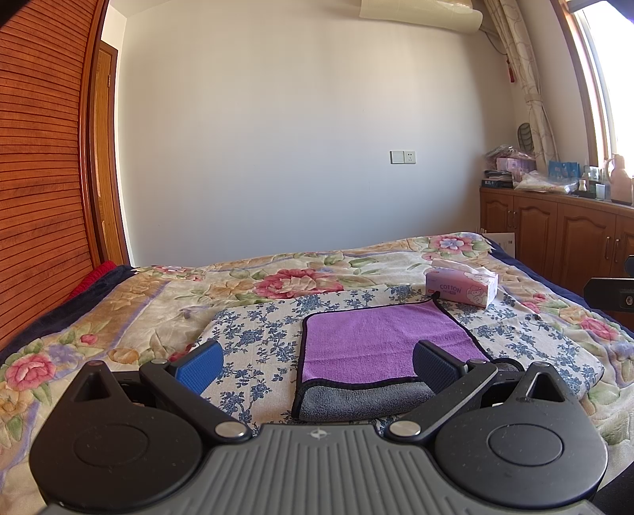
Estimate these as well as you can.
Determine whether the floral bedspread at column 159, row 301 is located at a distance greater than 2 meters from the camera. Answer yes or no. no
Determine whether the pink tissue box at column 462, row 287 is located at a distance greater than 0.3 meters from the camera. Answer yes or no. yes
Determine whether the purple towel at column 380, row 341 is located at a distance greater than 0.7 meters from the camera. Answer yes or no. no
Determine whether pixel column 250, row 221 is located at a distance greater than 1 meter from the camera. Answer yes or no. yes
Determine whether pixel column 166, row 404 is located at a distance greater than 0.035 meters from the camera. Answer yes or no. yes
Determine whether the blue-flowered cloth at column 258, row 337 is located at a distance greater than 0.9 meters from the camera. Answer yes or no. no
